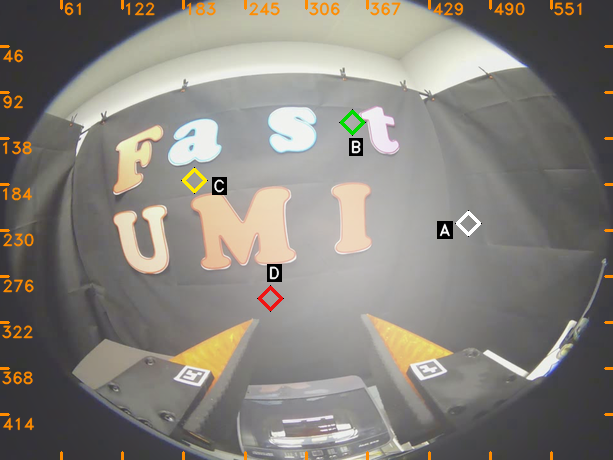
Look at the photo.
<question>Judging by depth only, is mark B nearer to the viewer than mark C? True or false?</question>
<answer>False</answer>
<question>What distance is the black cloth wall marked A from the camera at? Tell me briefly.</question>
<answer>Somewhere near 85.8cm.</answer>
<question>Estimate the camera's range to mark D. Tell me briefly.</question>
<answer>Estimated at 78.9cm.</answer>
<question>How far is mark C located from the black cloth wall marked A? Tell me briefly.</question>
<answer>Best guess: 133.9cm.</answer>
